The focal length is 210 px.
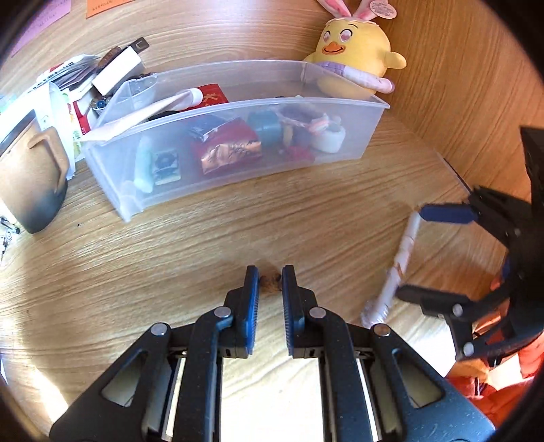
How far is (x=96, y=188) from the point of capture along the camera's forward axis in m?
0.162

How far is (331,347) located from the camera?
5.7 cm

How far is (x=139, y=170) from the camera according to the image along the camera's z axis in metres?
0.120

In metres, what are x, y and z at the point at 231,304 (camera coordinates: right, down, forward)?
(-0.018, 0.038, 0.087)

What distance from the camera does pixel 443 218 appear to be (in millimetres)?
143

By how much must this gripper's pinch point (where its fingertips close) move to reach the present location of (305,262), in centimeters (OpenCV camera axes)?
(2.3, -0.6, 0.8)

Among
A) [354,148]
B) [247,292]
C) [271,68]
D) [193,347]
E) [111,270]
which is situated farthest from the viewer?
[271,68]

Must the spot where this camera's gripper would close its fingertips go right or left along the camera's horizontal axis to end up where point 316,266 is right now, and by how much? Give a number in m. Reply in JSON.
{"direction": "right", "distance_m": 0.031}

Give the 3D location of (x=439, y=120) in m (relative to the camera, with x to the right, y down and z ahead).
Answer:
(0.290, -0.172, 0.243)

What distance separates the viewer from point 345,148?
19.5cm

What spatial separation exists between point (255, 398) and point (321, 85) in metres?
0.329

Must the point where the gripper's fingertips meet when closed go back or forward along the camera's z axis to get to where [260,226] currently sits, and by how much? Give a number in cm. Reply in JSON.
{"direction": "forward", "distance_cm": 2.3}

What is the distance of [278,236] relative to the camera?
149 millimetres

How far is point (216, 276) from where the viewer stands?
128 mm

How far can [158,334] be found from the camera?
0.202ft

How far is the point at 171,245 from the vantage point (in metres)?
0.136

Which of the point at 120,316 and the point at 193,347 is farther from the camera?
the point at 120,316

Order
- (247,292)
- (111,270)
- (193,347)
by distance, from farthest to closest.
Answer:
(111,270) → (247,292) → (193,347)

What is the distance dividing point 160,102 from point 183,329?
0.141 metres

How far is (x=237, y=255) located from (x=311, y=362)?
0.084m

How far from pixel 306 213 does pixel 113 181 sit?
0.488ft

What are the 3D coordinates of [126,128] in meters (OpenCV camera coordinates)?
(-0.081, -0.051, 0.087)

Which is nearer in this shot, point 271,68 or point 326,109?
point 326,109

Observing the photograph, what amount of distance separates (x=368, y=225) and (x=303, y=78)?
23.8 centimetres

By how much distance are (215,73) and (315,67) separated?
136 mm

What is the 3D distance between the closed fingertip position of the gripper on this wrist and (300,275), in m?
0.019

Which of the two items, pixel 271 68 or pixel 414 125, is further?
pixel 414 125
